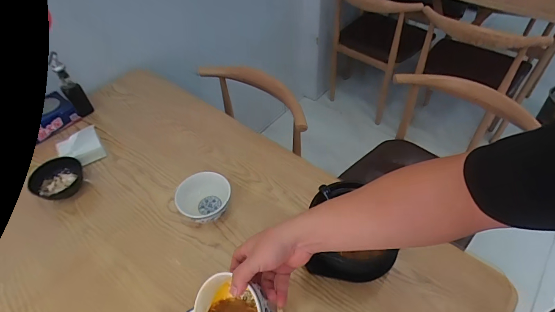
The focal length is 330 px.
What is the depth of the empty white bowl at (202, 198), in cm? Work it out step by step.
Edge pixels: (173, 196), (231, 196)
True size ≈ 12.2 cm
Size in the image = 231 - 173 = 58 px
Distance = focal length × true size / size in the image = 330 × 12.2 / 58 = 69.4 cm
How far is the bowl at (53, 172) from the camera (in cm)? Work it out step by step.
Edge pixels: (28, 178), (83, 178)
True size ≈ 12.6 cm
Size in the image = 83 - 28 = 55 px
Distance = focal length × true size / size in the image = 330 × 12.6 / 55 = 75.6 cm
